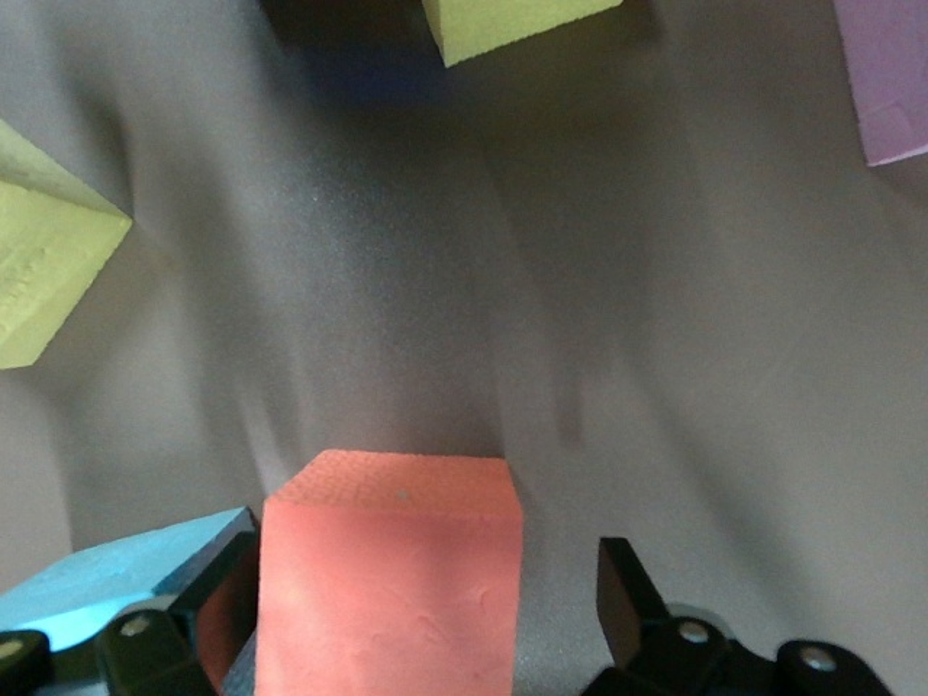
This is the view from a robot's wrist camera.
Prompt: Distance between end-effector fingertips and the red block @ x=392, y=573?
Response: around 4.0 centimeters

